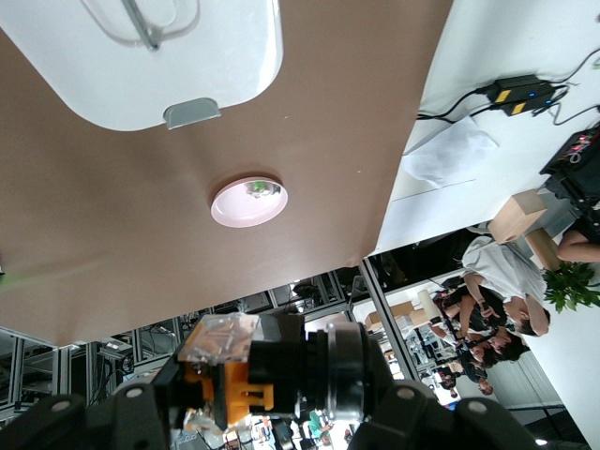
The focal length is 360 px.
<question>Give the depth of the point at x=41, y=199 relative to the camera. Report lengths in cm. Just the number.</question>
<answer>66.2</answer>
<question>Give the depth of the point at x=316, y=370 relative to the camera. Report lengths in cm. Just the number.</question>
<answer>12.2</answer>
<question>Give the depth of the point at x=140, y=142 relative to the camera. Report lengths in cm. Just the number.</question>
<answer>62.1</answer>
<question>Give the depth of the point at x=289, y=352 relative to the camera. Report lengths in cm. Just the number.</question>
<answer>12.1</answer>
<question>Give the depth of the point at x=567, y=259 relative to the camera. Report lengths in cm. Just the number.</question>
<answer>172.3</answer>
